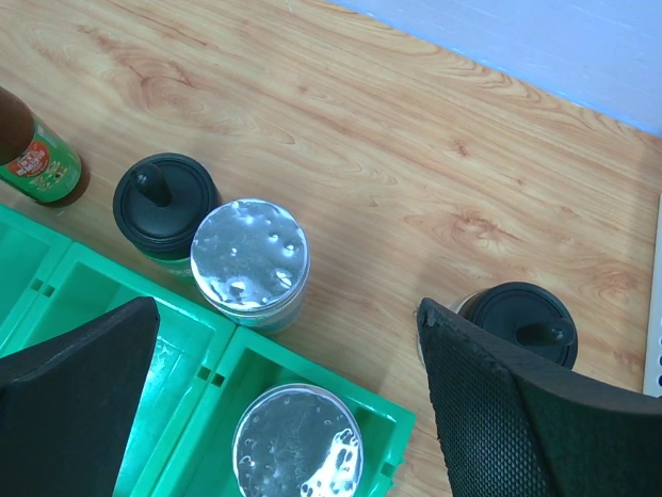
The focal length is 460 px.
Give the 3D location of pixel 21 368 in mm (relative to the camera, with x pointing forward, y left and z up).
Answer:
(84, 60, -23)

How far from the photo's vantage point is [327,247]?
1.235ft

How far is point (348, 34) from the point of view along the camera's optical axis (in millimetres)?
429

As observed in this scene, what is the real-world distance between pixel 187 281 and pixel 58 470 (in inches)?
10.07

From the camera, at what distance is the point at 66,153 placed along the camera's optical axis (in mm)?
334

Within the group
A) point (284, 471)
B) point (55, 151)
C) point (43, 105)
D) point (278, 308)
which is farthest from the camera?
point (43, 105)

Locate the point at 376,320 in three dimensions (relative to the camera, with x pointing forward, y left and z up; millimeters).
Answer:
(364, -35, -57)

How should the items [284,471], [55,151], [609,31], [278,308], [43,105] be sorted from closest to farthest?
1. [284,471]
2. [278,308]
3. [55,151]
4. [609,31]
5. [43,105]

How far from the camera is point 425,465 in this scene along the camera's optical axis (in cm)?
34.0

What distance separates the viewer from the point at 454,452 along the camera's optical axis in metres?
0.113

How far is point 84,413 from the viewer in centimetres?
10.0

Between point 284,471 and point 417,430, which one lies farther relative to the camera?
point 417,430

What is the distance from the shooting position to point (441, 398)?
12.3 centimetres

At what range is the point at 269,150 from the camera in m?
0.394

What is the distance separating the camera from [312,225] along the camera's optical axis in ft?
1.248

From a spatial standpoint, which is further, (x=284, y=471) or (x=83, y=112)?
(x=83, y=112)

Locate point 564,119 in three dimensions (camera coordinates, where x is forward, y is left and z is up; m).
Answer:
(0.420, -0.207, 0.115)

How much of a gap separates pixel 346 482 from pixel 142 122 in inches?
13.31

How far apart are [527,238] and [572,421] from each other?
353mm

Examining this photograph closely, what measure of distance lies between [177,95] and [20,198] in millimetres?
160

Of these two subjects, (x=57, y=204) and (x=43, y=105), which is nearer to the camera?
(x=57, y=204)

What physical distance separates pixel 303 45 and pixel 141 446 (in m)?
0.365

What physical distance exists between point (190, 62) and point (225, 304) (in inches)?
11.48
